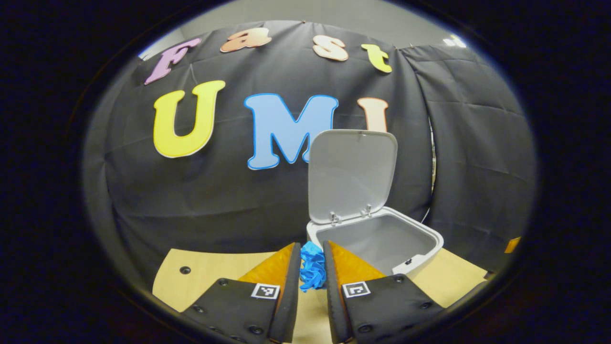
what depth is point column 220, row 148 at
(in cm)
About 49.5 cm.

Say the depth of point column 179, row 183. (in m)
About 0.452 m.

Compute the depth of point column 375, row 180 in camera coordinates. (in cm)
About 28.8 cm.

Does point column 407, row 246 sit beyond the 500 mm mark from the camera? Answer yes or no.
No.

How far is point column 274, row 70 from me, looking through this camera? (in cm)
About 46.6 cm.

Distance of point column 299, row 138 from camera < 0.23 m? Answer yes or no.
No.

